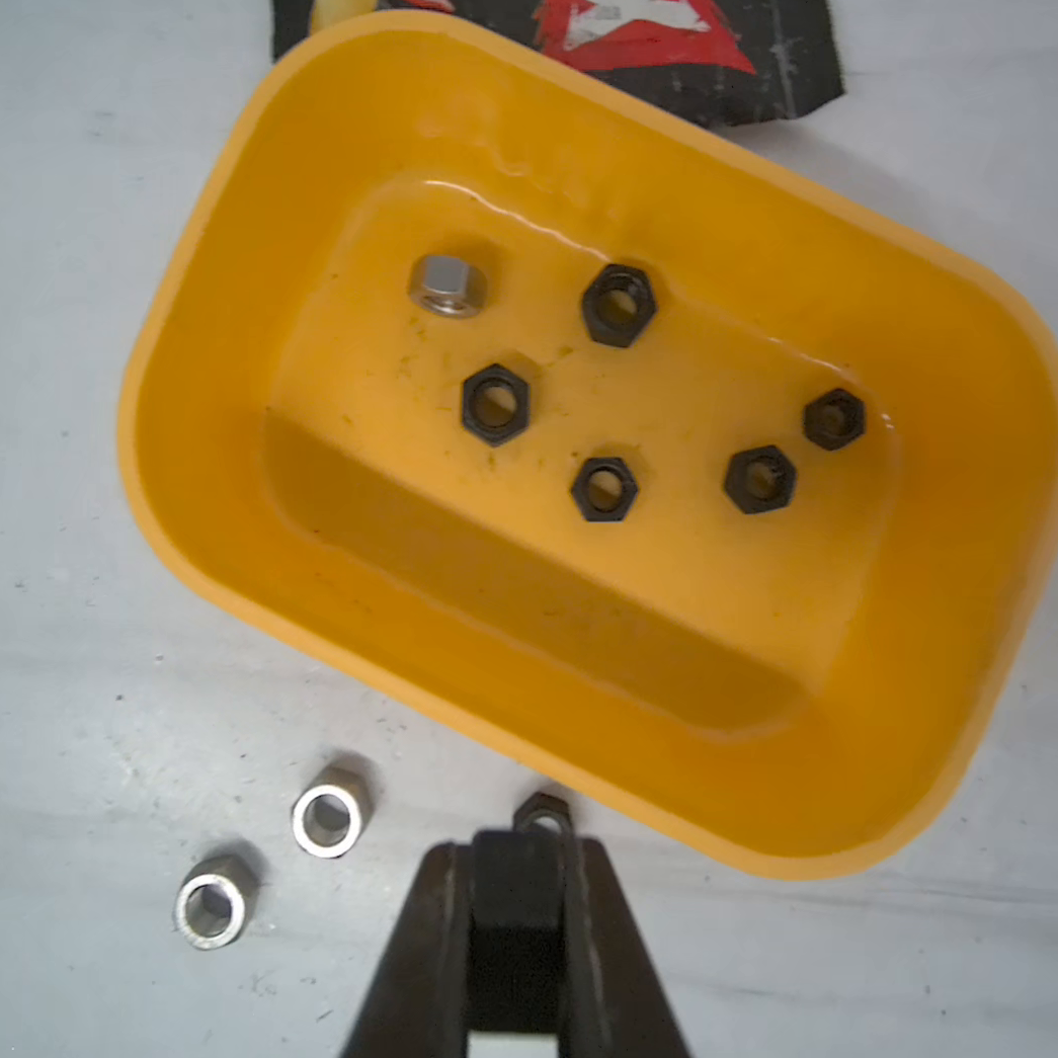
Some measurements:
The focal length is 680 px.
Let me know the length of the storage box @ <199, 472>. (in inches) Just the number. 9.6
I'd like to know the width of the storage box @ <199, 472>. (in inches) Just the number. 6.5
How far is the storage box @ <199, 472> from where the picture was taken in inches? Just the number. 8.3
